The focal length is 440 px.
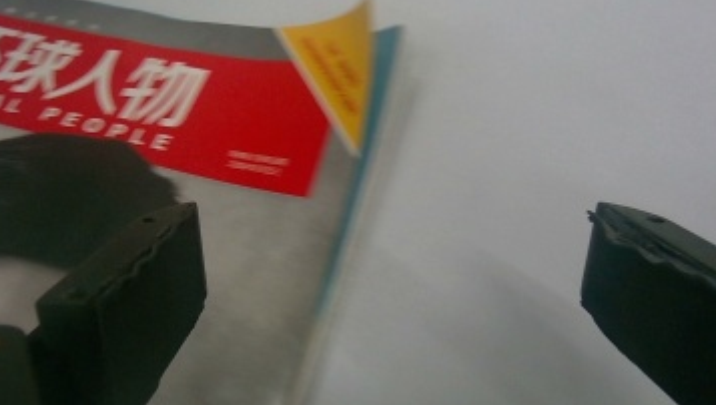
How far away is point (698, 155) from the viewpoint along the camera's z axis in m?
0.131

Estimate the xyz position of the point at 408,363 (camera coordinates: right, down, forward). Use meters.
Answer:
(0.013, 0.041, 0.112)

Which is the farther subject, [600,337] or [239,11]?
[239,11]

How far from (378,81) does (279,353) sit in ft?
0.317

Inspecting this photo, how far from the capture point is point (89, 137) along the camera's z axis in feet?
0.506

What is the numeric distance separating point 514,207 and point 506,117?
1.30 inches

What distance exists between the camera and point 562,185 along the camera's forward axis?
0.130m

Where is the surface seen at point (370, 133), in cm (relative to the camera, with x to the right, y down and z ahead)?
(0.4, -2.3, 14.5)

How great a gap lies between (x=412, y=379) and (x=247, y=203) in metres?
0.071

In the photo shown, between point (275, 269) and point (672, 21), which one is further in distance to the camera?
point (672, 21)

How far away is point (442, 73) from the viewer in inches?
6.07

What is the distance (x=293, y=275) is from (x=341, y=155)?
1.66 inches

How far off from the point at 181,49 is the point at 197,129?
4.3 cm

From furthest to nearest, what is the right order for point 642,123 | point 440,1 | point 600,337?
point 440,1
point 642,123
point 600,337

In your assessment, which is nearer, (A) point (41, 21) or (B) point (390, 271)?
(B) point (390, 271)

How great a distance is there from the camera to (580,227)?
12.5 cm

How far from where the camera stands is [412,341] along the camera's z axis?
114 millimetres

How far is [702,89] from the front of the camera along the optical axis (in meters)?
0.142

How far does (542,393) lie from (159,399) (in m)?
0.097

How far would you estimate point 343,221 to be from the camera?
5.17 inches

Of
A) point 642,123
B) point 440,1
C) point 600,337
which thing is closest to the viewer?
point 600,337

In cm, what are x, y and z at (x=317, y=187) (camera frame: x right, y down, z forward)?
(-1.3, -0.5, 13.7)

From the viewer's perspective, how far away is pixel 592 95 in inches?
5.69
